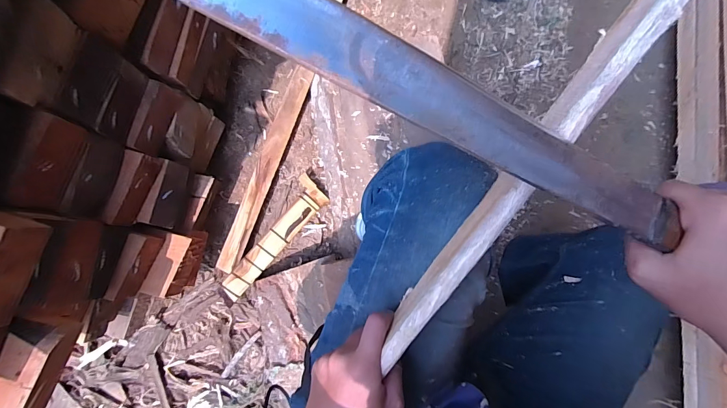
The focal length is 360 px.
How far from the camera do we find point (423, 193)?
1.062ft

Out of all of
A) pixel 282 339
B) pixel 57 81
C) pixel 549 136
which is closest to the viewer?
pixel 549 136

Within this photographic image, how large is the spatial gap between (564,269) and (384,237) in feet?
1.06

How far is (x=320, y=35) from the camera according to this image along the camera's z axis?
0.20m

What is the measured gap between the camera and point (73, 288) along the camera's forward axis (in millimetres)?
534

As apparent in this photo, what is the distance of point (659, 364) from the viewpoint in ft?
2.61

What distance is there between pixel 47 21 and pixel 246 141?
18.82 inches

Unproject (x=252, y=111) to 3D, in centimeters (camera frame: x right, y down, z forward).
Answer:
(-27.9, -23.3, 91.2)

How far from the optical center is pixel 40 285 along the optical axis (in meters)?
0.46

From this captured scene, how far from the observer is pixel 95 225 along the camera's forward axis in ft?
1.78

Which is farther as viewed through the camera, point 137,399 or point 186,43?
point 137,399

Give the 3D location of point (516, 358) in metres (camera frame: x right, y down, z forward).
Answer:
(0.209, 0.211, 0.494)

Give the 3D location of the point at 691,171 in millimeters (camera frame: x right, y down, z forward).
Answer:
(647, -65, 715)

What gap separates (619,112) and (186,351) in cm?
118.8

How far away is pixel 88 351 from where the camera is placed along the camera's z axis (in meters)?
0.84

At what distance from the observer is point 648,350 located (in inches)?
17.82

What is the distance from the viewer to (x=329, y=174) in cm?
86.8

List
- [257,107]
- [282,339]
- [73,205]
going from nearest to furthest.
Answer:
[73,205], [282,339], [257,107]

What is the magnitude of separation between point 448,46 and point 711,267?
86.9 centimetres

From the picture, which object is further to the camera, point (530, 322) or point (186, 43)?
point (186, 43)

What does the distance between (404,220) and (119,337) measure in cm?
84.4

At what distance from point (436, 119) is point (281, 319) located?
68.3 centimetres

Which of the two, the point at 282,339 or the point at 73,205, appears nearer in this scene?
the point at 73,205
